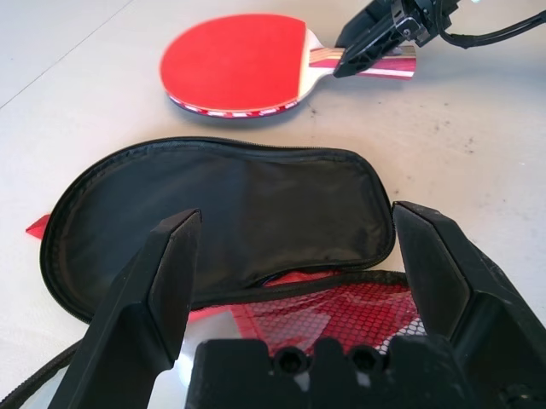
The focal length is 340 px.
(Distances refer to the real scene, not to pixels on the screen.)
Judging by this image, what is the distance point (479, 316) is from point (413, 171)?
0.23m

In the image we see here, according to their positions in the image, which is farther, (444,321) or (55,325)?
(55,325)

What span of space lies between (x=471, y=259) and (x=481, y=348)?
20 millimetres

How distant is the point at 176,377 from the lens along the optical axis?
211 mm

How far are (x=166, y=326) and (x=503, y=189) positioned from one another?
288mm

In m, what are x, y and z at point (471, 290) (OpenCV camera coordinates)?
(0.044, 0.019, 0.075)

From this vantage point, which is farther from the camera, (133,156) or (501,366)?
(133,156)

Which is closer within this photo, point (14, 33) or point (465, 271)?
point (465, 271)

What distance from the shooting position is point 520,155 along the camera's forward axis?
0.29 metres

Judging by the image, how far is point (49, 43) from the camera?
1.545 feet

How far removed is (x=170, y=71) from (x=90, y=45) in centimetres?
17.0

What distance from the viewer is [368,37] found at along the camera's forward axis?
0.32 meters

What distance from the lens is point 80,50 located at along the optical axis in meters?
0.45

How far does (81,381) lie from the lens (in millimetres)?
63

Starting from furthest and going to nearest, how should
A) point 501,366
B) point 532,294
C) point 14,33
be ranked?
point 14,33
point 532,294
point 501,366

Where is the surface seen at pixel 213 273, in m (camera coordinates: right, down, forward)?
(-0.044, 0.050, 0.249)

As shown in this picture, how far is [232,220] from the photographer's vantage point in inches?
10.80

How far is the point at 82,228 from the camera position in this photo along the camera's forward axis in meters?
0.28

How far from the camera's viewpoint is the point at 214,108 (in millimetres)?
341

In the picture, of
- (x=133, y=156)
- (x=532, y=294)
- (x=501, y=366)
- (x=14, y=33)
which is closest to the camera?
(x=501, y=366)

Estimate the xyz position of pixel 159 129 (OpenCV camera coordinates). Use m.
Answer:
(-0.117, -0.079, 0.349)

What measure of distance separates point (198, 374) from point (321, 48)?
0.37 metres
